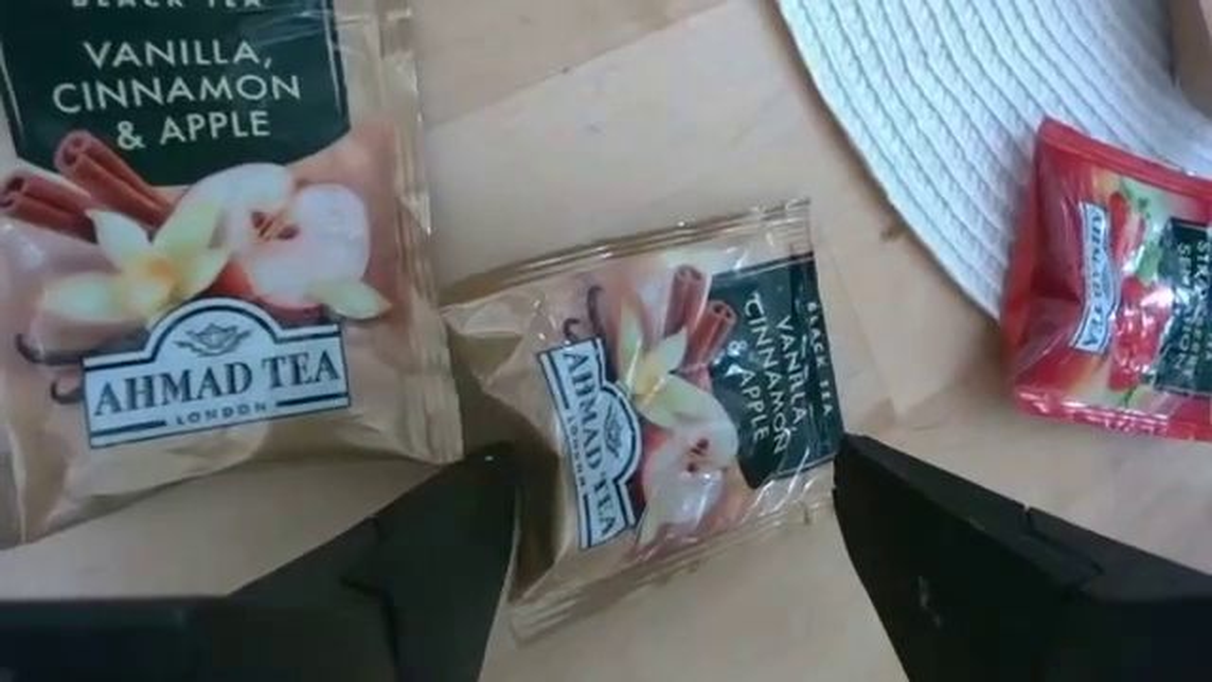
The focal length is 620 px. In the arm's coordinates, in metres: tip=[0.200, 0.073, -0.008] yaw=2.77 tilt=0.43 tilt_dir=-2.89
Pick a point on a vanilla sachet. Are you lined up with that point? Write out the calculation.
Vanilla sachet: pixel (686, 410)
Spot straight below the gripper: (667, 455)
Error right in the image ≈ -0.001 m
Error up in the image ≈ 0.010 m
Image right, in the arm's axes = (cos(yaw), sin(yaw)) = (cos(2.77), sin(2.77)) = (-0.932, 0.363)
Image up, in the arm's axes = (-sin(yaw), cos(yaw)) = (-0.363, -0.932)
Move = error right * image right + error up * image up = -0.001 * (-0.932, 0.363) + 0.010 * (-0.363, -0.932) = (-0.003, -0.010) m
Target = tip + move = (0.200, 0.073) + (-0.003, -0.010) = (0.197, 0.063) m
Distance to move = sqrt((-0.003)^2 + (-0.010)^2) = 0.010 m
Lined up (within 0.02 m)? 0.010 < 0.02, so yes
